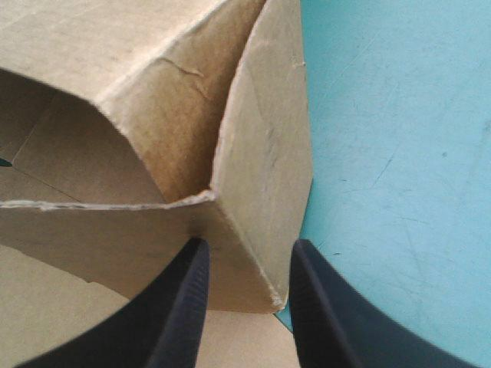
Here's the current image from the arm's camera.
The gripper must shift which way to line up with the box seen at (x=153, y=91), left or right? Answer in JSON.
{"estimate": "left"}
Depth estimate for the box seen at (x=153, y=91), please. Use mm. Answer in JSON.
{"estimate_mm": 106}
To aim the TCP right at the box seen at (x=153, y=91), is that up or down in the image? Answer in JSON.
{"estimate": "up"}
